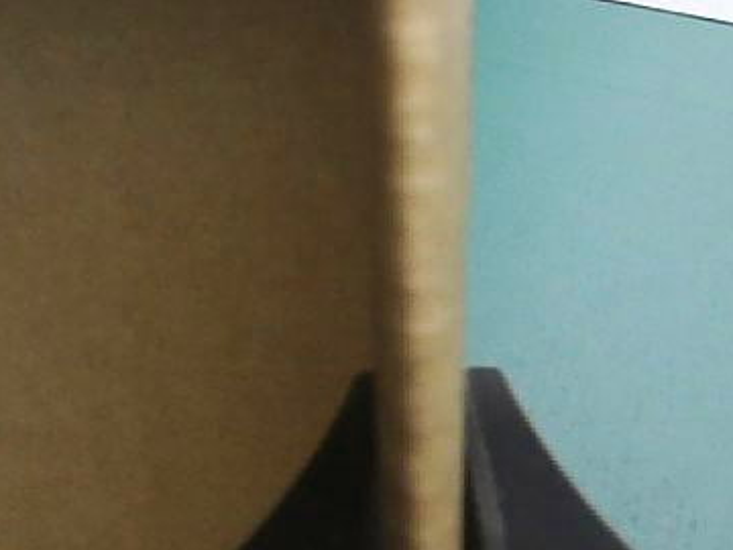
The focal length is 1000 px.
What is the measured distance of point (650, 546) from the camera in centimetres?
37.0

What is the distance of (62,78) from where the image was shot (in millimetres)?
182

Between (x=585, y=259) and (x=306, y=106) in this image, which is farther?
(x=585, y=259)

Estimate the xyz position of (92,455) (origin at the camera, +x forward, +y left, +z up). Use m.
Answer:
(0.192, 0.050, -0.033)

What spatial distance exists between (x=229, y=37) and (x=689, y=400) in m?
0.279

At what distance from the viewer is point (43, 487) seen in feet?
0.638

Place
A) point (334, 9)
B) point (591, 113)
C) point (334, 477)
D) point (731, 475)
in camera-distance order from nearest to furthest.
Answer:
1. point (334, 477)
2. point (334, 9)
3. point (731, 475)
4. point (591, 113)

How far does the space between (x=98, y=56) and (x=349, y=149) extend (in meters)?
0.048

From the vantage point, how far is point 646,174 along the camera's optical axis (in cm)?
44.3

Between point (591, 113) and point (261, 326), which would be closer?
point (261, 326)

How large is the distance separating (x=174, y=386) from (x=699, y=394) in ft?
0.871

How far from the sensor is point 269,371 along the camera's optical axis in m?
0.184

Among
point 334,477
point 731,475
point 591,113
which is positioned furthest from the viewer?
point 591,113

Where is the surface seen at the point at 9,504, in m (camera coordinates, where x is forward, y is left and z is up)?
(0.196, 0.066, -0.042)

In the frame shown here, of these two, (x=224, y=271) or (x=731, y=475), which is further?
(x=731, y=475)

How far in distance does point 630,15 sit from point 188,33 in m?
0.361

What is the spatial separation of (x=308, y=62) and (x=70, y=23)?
0.044m

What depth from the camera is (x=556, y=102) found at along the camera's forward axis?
0.465 m

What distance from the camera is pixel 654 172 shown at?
0.443m

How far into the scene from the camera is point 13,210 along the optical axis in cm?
18.7

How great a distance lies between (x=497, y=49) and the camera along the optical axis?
482mm

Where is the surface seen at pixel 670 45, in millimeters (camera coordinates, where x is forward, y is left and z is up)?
(476, -148, 111)

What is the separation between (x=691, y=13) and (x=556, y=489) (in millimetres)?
445
